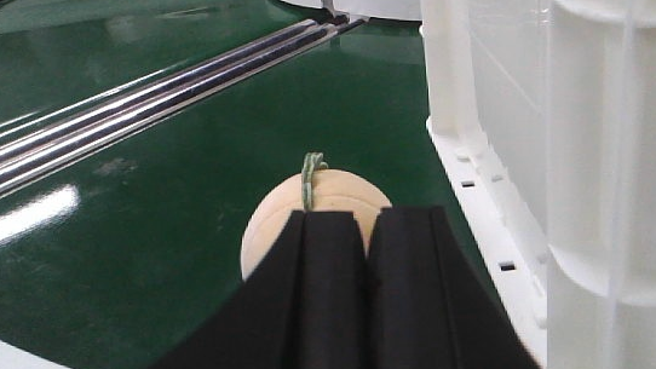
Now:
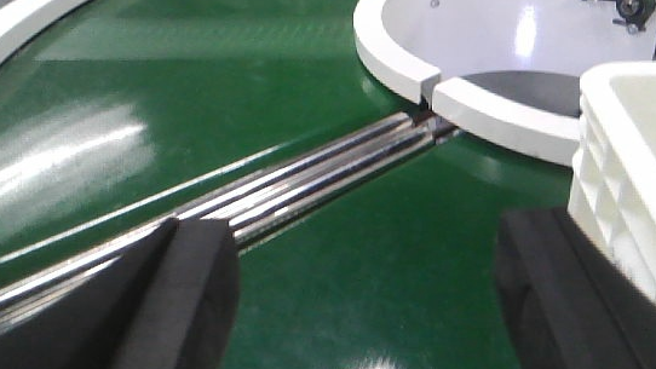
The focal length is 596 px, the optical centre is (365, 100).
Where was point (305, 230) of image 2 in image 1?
[219, 98]
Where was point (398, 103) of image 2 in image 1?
[304, 14]
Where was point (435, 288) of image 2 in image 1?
[340, 110]
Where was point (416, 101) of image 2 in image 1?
[319, 6]
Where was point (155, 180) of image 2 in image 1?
[71, 93]
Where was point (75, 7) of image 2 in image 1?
out of view
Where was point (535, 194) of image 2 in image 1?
hidden
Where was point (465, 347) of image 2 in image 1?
[367, 136]
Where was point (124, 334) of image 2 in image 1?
on the gripper
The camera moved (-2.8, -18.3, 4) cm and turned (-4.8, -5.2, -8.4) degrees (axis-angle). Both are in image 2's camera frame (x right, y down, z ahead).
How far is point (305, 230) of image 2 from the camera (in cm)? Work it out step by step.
Match in image 1: (219, 98)
Lens distortion: small
With the camera's turn undone = (219, 98) rotated by (4.8, 5.2, 8.4) degrees = (280, 31)
Disparity in y = 31 - 230 = -199 px
Pixels from centre = 31 - 100 = -69 px
Depth = (focal length · move down - pixels from centre · move ahead) / disparity = (596 · (-18.3) - (-69) · 4) / (-199) = (-10906.8 - (-276)) / (-199) = -10630.8 / (-199) = 53.4 cm
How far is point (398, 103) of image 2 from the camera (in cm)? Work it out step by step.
Match in image 1: (304, 14)
Lens distortion: small
With the camera's turn undone = (304, 14) rotated by (4.8, 5.2, 8.4) degrees = (375, -41)
Disparity in y = -41 - 103 = -144 px
Pixels from centre = -41 - 100 = -141 px
Depth = (focal length · move down - pixels from centre · move ahead) / disparity = (596 · (-18.3) - (-141) · 4) / (-144) = (-10906.8 - (-564)) / (-144) = -10342.8 / (-144) = 71.8 cm
